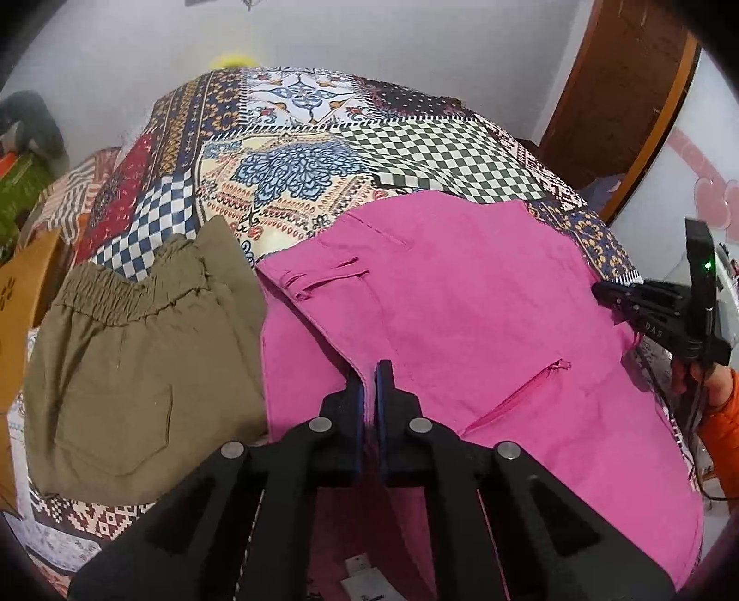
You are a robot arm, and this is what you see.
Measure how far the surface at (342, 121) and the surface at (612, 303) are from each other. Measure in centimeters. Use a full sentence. The 3D distance between the surface at (342, 121) and the surface at (612, 303) comes to 42 centimeters.
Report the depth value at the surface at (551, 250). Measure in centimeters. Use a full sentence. As far as I can tell, the surface at (551, 250) is 25 centimeters from the camera.
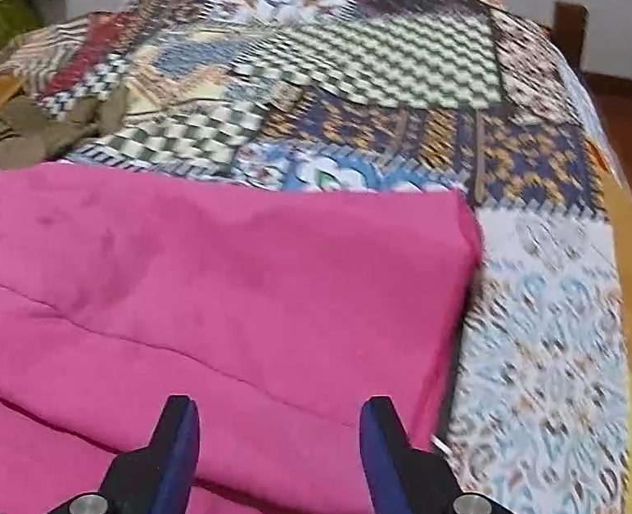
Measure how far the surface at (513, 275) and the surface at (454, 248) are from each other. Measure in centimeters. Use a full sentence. The 3D distance between the surface at (513, 275) and the surface at (454, 248) comes to 4 centimeters.
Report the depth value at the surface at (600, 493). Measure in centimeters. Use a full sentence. As far as I can tell, the surface at (600, 493) is 19 centimeters from the camera.
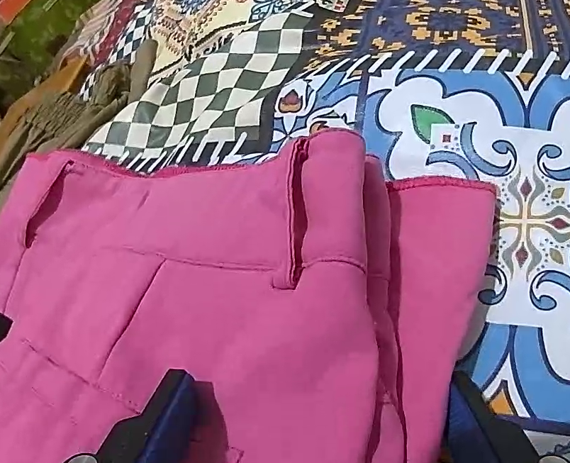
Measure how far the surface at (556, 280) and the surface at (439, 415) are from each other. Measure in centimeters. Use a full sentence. The 3D distance between the surface at (556, 280) and the surface at (439, 415) comes to 6 centimeters.
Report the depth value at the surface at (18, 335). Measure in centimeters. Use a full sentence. As far as I can tell, the surface at (18, 335) is 15 centimeters from the camera.
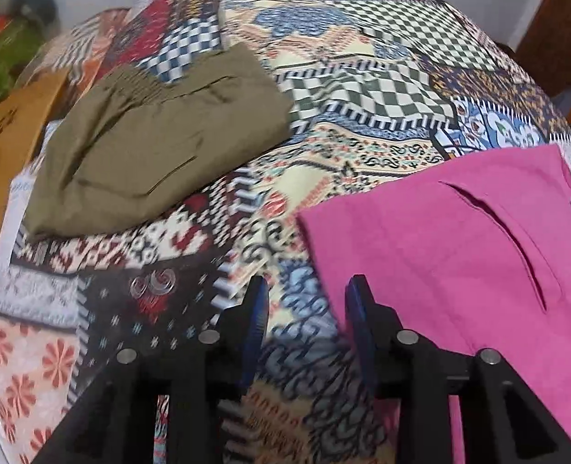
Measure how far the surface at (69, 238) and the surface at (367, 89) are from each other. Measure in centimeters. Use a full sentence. The 3D distance between the surface at (69, 238) and the surface at (367, 89) comes to 29 centimeters.
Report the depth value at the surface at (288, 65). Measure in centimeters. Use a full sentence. As far as I can tell, the surface at (288, 65) is 26 centimeters from the camera.
